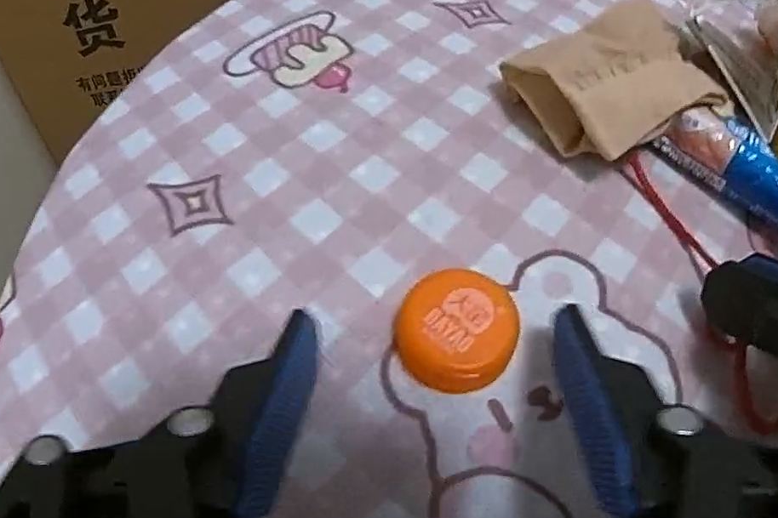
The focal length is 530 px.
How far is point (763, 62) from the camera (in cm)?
16.6
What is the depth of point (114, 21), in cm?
67.5
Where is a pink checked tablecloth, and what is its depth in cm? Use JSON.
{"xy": [293, 147], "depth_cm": 16.5}
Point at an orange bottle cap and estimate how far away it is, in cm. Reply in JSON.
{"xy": [456, 330], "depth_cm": 11.6}
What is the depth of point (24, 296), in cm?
12.2
